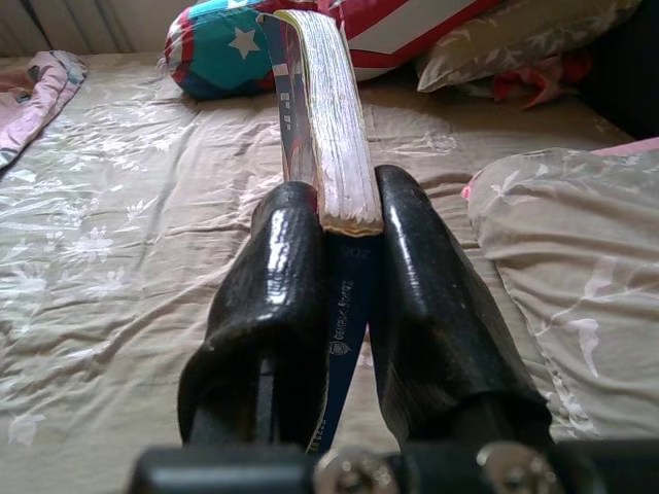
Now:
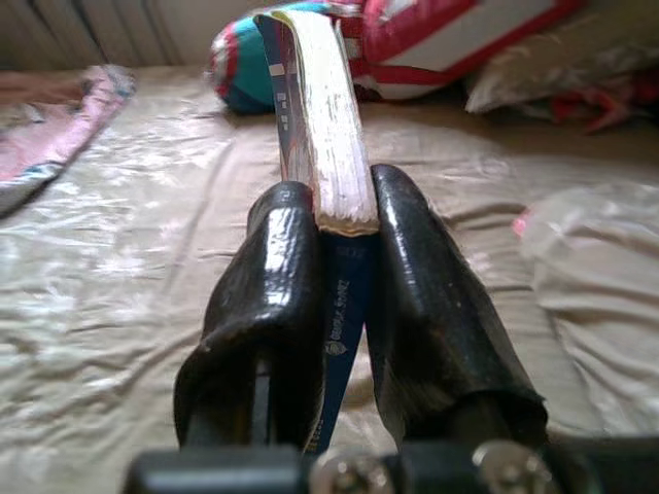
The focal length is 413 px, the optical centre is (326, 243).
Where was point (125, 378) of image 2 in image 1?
[105, 347]
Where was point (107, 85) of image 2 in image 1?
[58, 72]
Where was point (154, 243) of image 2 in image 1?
[122, 224]
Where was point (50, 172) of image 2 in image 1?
[4, 159]
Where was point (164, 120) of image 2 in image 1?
[120, 107]
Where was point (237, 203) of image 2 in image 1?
[202, 183]
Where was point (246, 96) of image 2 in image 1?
[204, 82]
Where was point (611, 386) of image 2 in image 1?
[543, 316]
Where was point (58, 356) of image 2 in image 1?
[34, 332]
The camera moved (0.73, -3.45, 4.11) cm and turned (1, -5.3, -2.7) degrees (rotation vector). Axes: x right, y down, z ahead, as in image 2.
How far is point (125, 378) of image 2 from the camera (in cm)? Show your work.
In image 1: (105, 347)
Lens distortion: small
Without the rotation = (105, 347) rotated by (-1, 5.3, 2.7) degrees = (147, 341)
Parallax in y = 341 - 378 = -37 px
Pixels from centre = 341 - 243 = 98 px
Depth = (focal length * move down - pixels from centre * move ahead) / parallax = (413 * (-3.45) - 98 * 4.11) / (-37) = (-1424.85 - 402.78) / (-37) = -1827.63 / (-37) = 49.4 cm
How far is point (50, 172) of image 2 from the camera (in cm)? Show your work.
In image 1: (4, 159)
Lens distortion: small
Without the rotation = (4, 159) rotated by (-1, 5.3, 2.7) degrees = (66, 158)
Parallax in x = 66 - 50 = 16 px
Pixels from centre = 66 - 326 = -260 px
Depth = (focal length * move right - pixels from centre * move ahead) / parallax = (413 * 0.73 - (-260) * 4.11) / 16 = (301.49 - (-1068.6)) / 16 = 1370.09 / 16 = 85.6 cm
